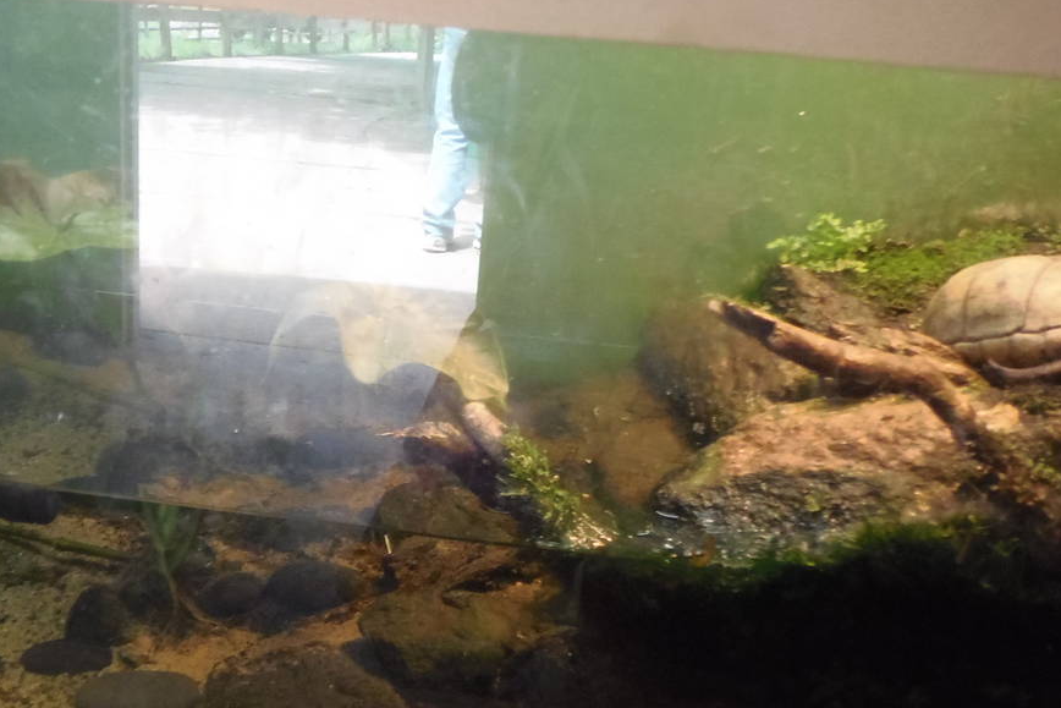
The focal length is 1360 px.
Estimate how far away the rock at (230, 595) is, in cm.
75.2
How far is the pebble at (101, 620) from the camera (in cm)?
74.8
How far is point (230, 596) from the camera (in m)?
0.739
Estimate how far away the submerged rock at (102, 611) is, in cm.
74.8
